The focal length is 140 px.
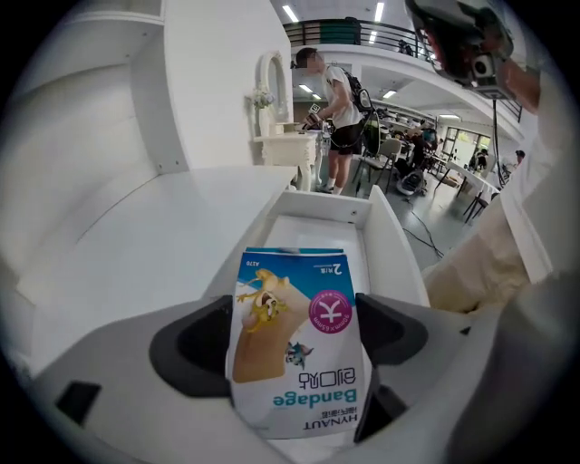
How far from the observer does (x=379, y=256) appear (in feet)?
0.690

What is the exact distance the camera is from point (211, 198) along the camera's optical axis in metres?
0.208

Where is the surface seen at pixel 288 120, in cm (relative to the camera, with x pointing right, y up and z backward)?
(-3.5, 125.1, -130.9)

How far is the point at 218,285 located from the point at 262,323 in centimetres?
5.4

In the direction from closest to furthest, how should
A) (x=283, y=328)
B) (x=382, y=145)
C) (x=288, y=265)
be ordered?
(x=283, y=328) → (x=288, y=265) → (x=382, y=145)

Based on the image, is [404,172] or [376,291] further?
[404,172]

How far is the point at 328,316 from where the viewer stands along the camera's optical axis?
0.274ft

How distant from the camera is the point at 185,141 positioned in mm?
326

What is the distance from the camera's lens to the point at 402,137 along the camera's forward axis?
219.9cm

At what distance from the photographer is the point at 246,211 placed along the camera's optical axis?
17.3cm

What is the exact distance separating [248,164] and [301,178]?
45.3cm

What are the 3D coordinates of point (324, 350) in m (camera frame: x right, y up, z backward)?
(0.021, -0.077, -0.070)

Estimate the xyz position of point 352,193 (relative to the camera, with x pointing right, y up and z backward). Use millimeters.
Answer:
(883, 539, -1839)

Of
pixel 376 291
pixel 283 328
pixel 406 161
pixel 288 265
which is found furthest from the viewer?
pixel 406 161

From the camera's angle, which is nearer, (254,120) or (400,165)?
(254,120)

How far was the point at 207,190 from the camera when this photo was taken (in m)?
0.236

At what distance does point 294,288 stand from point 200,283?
0.257ft

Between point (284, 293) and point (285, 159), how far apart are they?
1.107 meters

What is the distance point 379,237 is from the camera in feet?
0.737

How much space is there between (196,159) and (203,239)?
70.5 cm

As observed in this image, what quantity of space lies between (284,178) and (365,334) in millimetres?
259

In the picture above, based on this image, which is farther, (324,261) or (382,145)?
(382,145)

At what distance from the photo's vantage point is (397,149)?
58.63 inches
